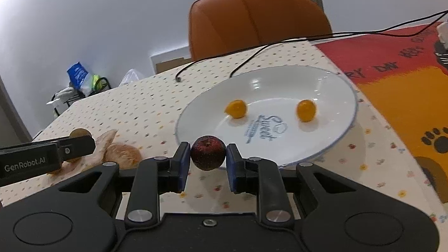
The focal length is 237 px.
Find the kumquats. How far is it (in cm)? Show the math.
Pixel: (236, 108)
Opposite edges: (224, 109), (247, 109)
Size in pixels = 247 - 224 = 23 px
Real size ≈ 2.9 cm
Distance = focal length × real size / size in pixels = 237 × 2.9 / 23 = 29.9 cm
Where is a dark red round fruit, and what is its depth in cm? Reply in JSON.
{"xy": [208, 152], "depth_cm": 13.0}
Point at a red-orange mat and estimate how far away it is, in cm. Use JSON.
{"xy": [408, 104], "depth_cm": 22.2}
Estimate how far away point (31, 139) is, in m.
2.20
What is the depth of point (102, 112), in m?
0.50
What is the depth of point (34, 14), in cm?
175.2
